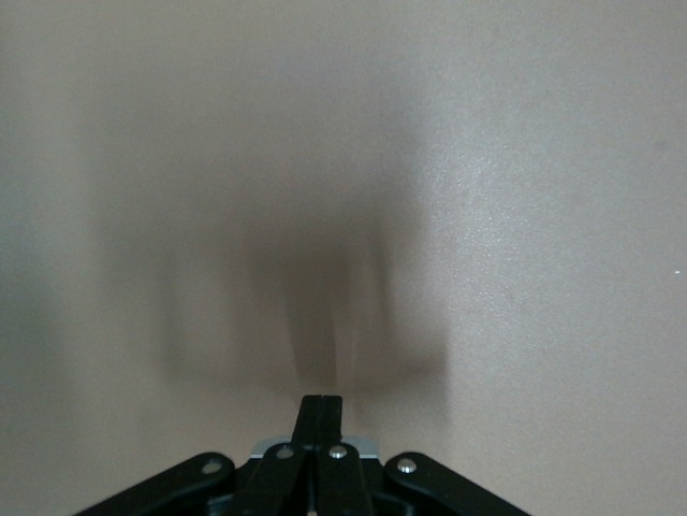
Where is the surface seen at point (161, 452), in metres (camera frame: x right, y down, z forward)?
(-0.077, 0.079, 0.171)

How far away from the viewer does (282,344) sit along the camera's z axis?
160 millimetres

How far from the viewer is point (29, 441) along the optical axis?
6.95 inches

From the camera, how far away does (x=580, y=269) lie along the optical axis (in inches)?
5.66

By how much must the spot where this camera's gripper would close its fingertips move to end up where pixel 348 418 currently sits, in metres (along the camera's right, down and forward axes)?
(0.011, -0.002, -0.003)

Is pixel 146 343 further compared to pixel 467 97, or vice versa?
pixel 146 343

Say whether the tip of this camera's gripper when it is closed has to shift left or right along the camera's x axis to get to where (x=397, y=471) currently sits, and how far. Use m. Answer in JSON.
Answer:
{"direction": "right", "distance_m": 0.023}

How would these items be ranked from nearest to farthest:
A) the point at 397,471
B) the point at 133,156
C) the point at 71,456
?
the point at 397,471 → the point at 133,156 → the point at 71,456

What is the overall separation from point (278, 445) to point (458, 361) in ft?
0.235

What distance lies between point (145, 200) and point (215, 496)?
106 millimetres

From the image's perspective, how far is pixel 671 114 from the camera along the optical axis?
0.438 feet

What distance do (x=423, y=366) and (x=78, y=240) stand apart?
0.465 ft

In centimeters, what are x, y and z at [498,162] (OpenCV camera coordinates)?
(5.2, -3.4, 14.1)

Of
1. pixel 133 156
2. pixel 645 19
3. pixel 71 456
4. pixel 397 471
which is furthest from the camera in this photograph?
pixel 71 456

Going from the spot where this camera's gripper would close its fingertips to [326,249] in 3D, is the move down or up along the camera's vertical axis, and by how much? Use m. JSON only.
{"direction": "up", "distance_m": 0.067}

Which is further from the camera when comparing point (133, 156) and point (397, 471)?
point (133, 156)

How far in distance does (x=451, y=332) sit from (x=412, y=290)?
0.069 ft

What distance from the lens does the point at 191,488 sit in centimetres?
10.1

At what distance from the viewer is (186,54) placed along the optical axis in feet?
0.481

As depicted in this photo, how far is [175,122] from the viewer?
0.495 feet

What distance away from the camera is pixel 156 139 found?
152 millimetres

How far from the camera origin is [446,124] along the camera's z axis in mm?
141

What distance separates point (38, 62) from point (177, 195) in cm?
7.0

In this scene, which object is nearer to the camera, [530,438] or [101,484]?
[530,438]

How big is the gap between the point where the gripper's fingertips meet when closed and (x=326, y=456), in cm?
5.1

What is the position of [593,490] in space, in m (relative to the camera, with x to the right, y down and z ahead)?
(0.093, 0.086, 0.156)
